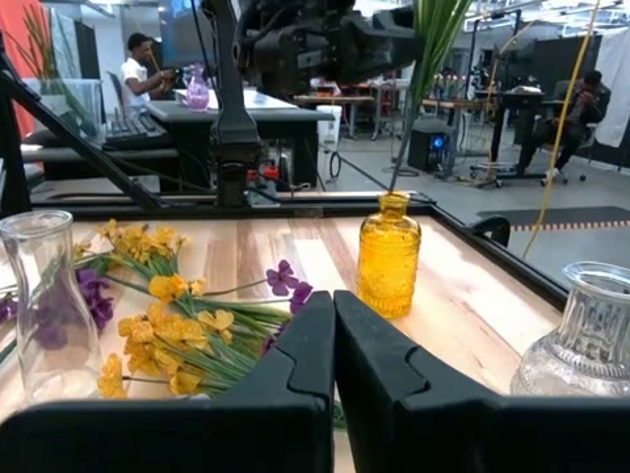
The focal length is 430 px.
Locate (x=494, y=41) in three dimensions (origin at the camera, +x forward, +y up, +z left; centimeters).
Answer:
(433.0, 194.2, -177.5)

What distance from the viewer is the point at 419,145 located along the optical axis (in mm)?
4305

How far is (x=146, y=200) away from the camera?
716 millimetres

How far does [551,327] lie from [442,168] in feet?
13.06

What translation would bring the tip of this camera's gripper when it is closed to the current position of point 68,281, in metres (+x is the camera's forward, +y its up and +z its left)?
(0.177, -0.013, 0.177)

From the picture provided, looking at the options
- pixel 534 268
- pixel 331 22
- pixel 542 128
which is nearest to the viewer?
pixel 331 22

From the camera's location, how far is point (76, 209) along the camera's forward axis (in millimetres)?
705

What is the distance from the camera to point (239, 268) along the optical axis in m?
0.54

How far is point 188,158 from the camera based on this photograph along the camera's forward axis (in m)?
1.00

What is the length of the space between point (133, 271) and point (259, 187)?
0.34 metres

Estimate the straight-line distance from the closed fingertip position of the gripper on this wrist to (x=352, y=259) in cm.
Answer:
48.6

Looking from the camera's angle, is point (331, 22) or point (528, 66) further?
point (528, 66)

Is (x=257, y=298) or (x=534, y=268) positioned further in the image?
(x=534, y=268)

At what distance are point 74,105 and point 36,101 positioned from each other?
1.548ft

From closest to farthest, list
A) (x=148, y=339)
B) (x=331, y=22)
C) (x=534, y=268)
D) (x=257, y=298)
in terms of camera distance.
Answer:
(x=148, y=339) < (x=331, y=22) < (x=257, y=298) < (x=534, y=268)

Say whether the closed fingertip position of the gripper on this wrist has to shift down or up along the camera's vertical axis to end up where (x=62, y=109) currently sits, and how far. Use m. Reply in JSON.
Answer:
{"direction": "up", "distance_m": 0.327}

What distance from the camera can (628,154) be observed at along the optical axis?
14.644 feet

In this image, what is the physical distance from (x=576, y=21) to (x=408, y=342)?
197.74 inches

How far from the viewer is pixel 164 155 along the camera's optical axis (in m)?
0.98

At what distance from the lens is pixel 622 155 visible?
14.757ft

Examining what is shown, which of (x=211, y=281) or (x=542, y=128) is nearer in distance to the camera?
(x=211, y=281)

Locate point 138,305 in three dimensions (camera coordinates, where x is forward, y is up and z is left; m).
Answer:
(0.443, -0.074, 0.190)

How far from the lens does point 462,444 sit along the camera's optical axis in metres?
0.04

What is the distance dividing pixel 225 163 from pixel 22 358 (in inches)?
19.08

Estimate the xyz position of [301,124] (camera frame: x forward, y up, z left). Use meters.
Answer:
(1.484, 0.391, 0.051)

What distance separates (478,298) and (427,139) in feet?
12.98

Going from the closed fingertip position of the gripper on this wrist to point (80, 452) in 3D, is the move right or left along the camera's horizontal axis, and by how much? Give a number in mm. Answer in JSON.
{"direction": "left", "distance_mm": 23}
